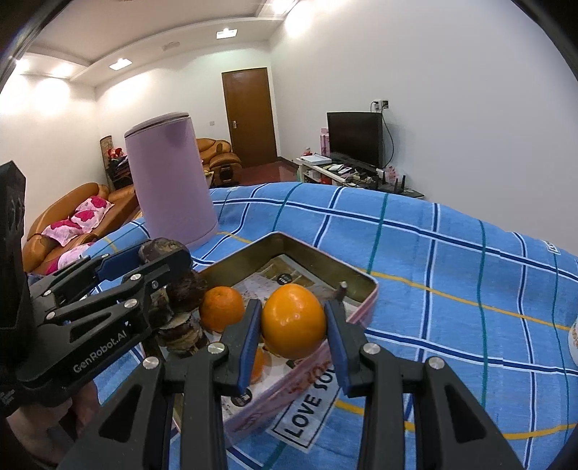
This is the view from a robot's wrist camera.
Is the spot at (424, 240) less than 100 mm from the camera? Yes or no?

no

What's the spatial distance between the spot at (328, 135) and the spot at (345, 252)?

roughly 2229 mm

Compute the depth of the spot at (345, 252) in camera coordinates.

roughly 287 mm

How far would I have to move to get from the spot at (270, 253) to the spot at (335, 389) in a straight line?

roughly 185 mm

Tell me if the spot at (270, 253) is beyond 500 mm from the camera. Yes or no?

no

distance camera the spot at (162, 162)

roughly 272 mm

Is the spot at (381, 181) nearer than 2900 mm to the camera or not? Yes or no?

yes

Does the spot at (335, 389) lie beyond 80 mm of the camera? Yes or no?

yes

